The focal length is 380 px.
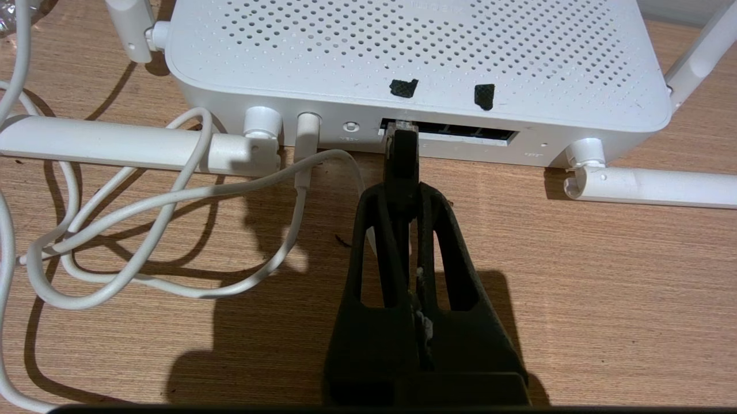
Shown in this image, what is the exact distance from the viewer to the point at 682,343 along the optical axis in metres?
0.157

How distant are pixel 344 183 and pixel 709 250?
0.177 metres

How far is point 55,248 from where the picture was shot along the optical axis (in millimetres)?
112

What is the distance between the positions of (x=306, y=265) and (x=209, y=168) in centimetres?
5.0

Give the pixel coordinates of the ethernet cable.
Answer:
[401,152]

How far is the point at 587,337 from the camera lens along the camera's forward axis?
153mm

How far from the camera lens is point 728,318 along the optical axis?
6.46 inches

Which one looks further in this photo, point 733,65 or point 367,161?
point 733,65

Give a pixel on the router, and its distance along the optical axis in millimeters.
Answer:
[415,52], 143 millimeters

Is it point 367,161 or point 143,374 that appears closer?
point 143,374

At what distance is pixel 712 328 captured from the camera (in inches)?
6.35

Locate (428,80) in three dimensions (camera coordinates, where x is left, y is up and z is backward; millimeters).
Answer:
(-22, 50, -139)

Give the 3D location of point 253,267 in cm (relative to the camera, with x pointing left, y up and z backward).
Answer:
(4.5, -2.0, -14.4)

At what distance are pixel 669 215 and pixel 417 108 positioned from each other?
0.144 m

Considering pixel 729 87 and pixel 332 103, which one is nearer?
pixel 332 103

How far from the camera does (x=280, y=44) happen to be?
0.451 feet

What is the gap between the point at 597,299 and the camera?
0.160 m

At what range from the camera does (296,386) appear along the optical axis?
0.424ft

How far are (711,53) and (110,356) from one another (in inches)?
10.06
